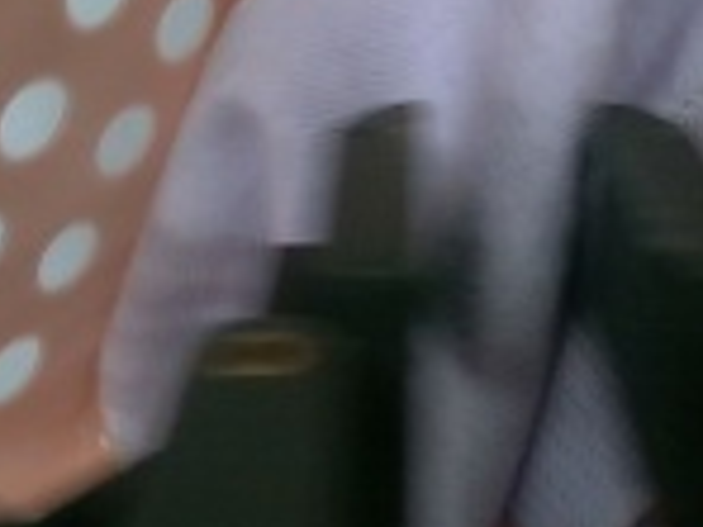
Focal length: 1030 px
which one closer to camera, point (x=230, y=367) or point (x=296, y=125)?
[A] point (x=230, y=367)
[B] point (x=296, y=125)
A
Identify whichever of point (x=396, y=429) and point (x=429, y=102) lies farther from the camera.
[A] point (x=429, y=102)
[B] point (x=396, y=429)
A
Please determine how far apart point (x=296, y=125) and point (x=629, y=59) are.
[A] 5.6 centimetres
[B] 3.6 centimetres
B
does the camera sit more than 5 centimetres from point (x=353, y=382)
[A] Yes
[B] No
A
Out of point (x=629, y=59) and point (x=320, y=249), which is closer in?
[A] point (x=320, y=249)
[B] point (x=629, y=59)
A
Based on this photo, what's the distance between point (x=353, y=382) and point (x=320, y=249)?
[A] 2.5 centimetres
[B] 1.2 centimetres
B
